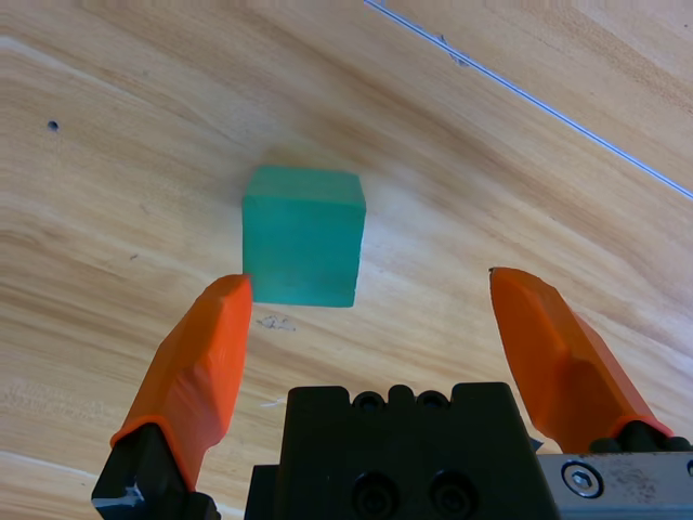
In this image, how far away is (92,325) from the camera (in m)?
0.202

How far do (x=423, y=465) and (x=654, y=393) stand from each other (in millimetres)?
247

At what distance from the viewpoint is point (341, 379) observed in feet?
0.739

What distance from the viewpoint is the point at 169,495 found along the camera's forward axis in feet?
0.261

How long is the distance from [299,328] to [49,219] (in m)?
0.118

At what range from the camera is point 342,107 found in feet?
0.533

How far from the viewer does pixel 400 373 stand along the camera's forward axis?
0.226 m

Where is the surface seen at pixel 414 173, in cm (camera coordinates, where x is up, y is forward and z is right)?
(3.7, 17.6, 2.8)

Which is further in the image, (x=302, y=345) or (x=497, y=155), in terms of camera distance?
(x=302, y=345)

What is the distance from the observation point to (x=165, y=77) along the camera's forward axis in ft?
0.506

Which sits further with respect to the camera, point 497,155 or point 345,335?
point 345,335

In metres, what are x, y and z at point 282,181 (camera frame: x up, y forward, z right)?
(0.030, 0.157, -0.023)

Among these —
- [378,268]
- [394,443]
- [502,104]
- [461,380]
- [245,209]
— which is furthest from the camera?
[461,380]

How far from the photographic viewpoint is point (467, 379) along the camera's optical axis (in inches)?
9.05

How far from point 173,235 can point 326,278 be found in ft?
0.248

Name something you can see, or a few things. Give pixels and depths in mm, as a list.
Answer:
- green cube (302,235): 146 mm

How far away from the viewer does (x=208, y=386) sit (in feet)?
0.328

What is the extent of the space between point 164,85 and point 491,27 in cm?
12.1
